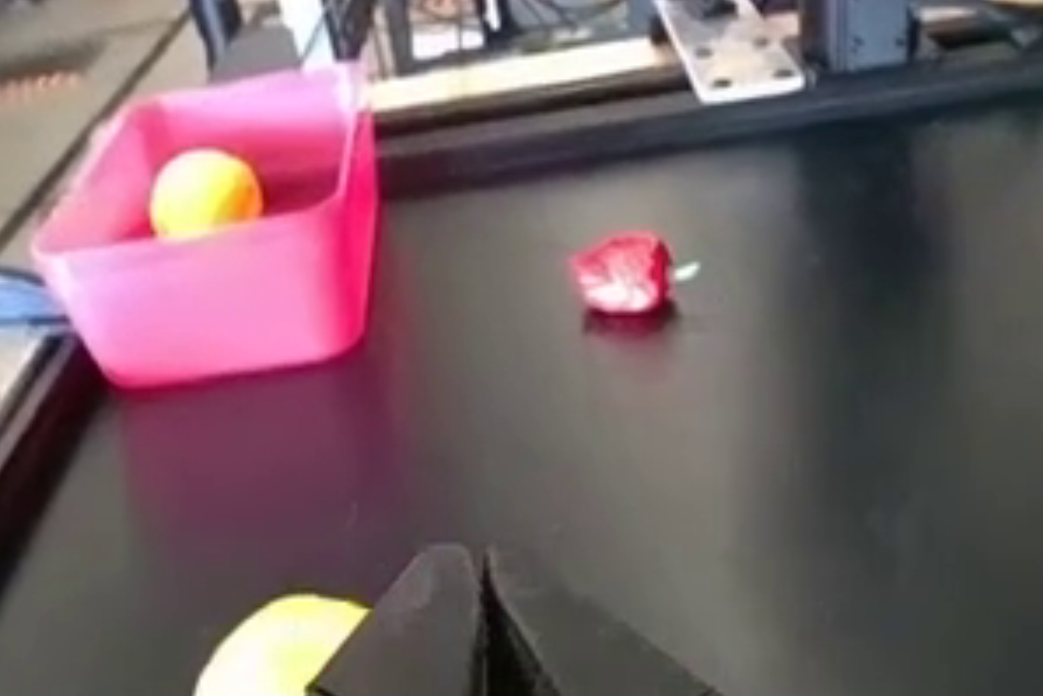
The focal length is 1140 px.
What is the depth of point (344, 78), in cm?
56.8
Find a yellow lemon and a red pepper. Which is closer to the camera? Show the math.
Yellow lemon: at (208, 194), depth ≈ 53.4 cm
Red pepper: at (621, 271), depth ≈ 43.6 cm
Comparison: 43.6 < 53.4
Closer: red pepper
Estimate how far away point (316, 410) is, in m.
0.43
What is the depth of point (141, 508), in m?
0.40
